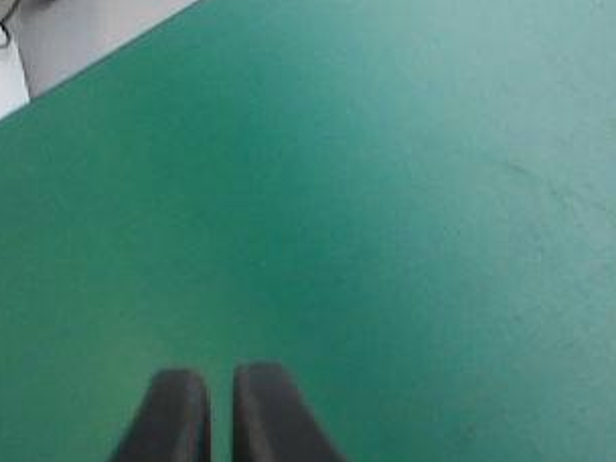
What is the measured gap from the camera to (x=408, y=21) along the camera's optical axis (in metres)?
0.61

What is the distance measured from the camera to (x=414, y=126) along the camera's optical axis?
578 mm

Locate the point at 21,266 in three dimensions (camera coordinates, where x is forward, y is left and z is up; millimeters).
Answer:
(645, 188, -24)

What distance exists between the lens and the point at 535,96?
0.56 m

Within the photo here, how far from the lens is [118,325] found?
592mm

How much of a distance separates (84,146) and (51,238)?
7.0 centimetres

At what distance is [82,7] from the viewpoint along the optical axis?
1.88 meters

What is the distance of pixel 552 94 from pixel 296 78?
158 mm

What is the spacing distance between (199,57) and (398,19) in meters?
0.14

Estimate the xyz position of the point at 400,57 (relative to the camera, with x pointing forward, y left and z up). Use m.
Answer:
(0.605, -0.055, 0.104)

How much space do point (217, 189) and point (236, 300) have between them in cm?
7.9

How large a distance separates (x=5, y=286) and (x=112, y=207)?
88 millimetres

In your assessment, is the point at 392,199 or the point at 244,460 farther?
the point at 392,199

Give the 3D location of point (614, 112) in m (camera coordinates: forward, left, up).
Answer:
(0.534, -0.157, 0.062)

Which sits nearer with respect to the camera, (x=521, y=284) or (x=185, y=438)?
(x=185, y=438)

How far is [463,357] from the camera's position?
0.50 m

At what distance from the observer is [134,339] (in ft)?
1.91

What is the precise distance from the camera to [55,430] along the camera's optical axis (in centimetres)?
57.5

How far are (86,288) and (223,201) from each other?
10.3cm

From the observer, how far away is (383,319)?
1.737 feet
